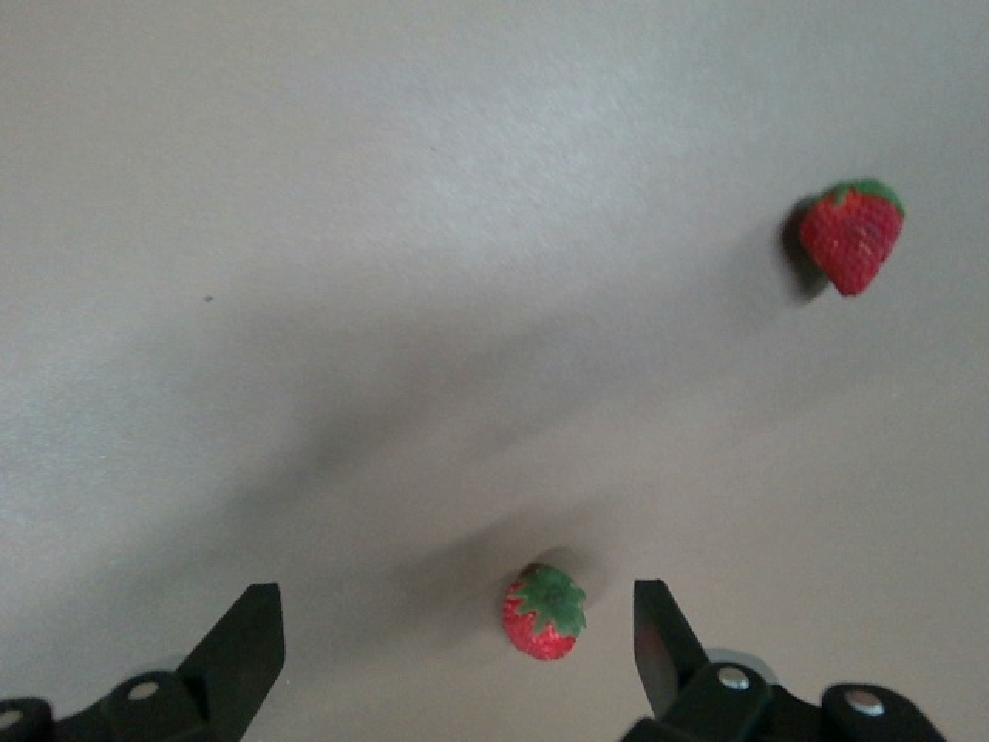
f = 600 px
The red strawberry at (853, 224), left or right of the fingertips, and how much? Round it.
right: 13cm
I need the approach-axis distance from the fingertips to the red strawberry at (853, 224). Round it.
5cm
